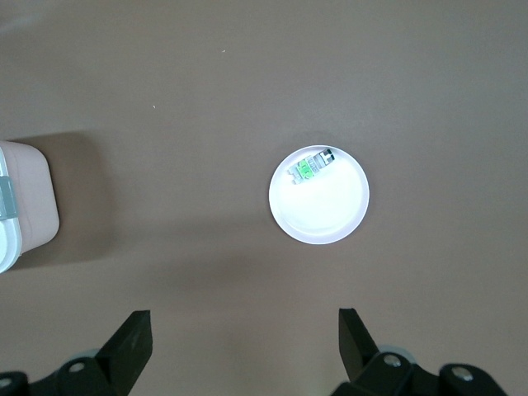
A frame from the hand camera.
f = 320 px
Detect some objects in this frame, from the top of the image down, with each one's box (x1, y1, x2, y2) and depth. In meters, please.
- white plastic container: [0, 141, 59, 273], 0.535 m
- white round plate: [269, 145, 370, 244], 0.607 m

